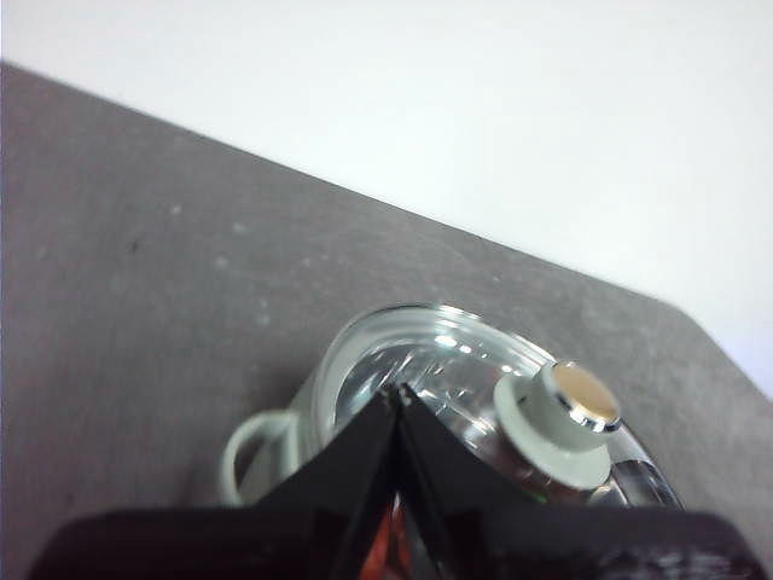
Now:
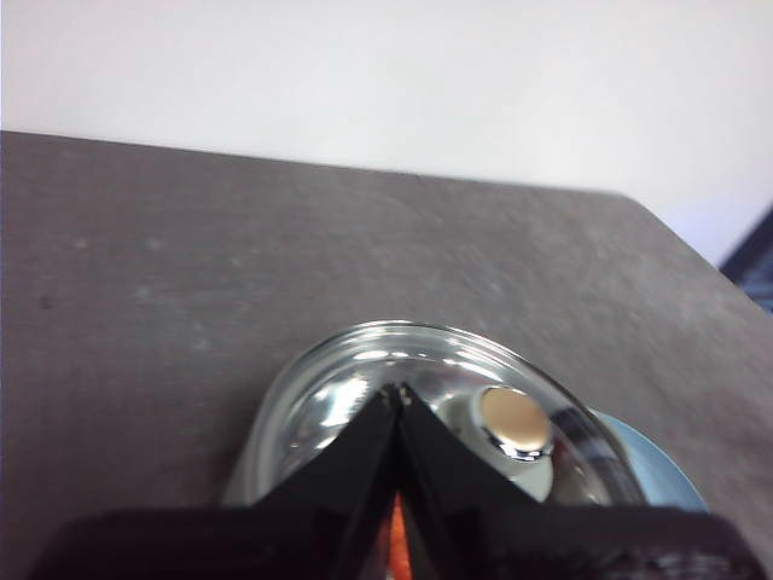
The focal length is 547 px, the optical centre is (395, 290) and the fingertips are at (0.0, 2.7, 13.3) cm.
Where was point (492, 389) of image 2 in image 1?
[563, 365]
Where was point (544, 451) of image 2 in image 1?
[611, 426]
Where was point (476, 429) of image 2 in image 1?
[546, 394]
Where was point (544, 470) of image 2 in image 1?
[602, 456]
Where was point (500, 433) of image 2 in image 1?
[571, 398]
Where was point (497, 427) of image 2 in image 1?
[568, 394]
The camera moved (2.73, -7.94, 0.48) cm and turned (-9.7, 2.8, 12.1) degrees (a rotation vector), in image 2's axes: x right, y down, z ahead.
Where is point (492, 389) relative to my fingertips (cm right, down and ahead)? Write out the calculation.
Same point in image 1: (563, 365)
Lens distortion: small
With the camera's turn undone = (563, 365) rotated by (9.7, -2.8, -12.1) degrees = (536, 239)
Parallax in y = 239 − 389 = -150 px
Pixels from centre = 239 − 290 = -51 px
Depth = (focal length × move down − pixels from centre × move ahead) / parallax = (547 × (-7.94) − (-51) × 0.48) / (-150) = (-4343.18 − (-24.48)) / (-150) = -4318.7 / (-150) = 28.8 cm
Right of the camera = (x − centre x) × depth / focal length = (492 − 395) × 28.8 / 547 = 5.1 cm
Down from the camera = (y − centre y) × depth / focal length = (389 − 290) × 28.8 / 547 = 5.2 cm
Offset = (right, down, depth) − fingertips = (5.1, 5.2, 28.8) − (0.0, 2.7, 13.3) = (5.1, 2.5, 15.5) cm
Between the fingers? no
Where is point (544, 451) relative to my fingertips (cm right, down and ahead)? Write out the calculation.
Same point in image 1: (611, 426)
Lens distortion: small
With the camera's turn undone = (611, 426) rotated by (9.7, -2.8, -12.1) degrees = (590, 287)
Parallax in y = 287 − 451 = -164 px
Pixels from centre = 287 − 290 = -3 px
Depth = (focal length × move down − pixels from centre × move ahead) / parallax = (547 × (-7.94) − (-3) × 0.48) / (-164) = (-4343.18 − (-1.44)) / (-164) = -4341.74 / (-164) = 26.5 cm
Right of the camera = (x − centre x) × depth / focal length = (544 − 395) × 26.5 / 547 = 7.2 cm
Down from the camera = (y − centre y) × depth / focal length = (451 − 290) × 26.5 / 547 = 7.8 cm
Offset = (right, down, depth) − fingertips = (7.2, 7.8, 26.5) − (0.0, 2.7, 13.3) = (7.2, 5.1, 13.2) cm
Between the fingers? no
